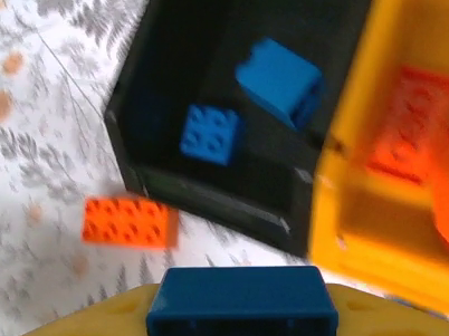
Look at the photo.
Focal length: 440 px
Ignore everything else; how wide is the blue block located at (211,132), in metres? 0.035 metres
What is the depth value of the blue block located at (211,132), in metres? 0.272 metres
